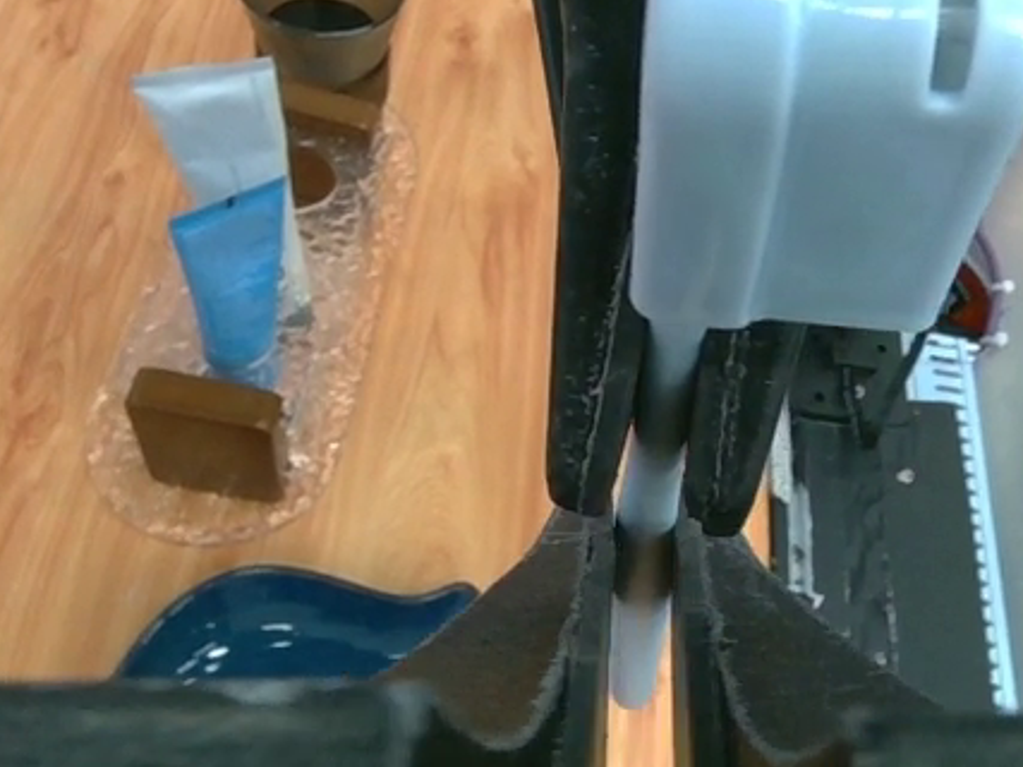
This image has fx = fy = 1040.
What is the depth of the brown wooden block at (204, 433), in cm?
41.6
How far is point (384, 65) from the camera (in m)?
0.55
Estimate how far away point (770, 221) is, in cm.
7.6
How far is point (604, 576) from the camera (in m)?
0.11
